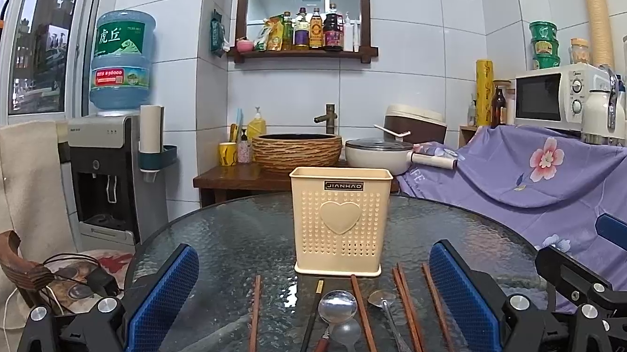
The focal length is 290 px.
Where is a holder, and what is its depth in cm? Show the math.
Location: (340, 221)
Edges: (294, 220), (385, 223)
Size in the image = √((385 − 294)² + (223 − 220)²) = 91 px
Physical size ≈ 13.1 cm
Distance = focal length × physical size / size in the image = 290 × 13.1 / 91 = 41.7 cm
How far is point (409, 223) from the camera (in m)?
0.636
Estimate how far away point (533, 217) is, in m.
0.703
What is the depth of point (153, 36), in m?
1.031
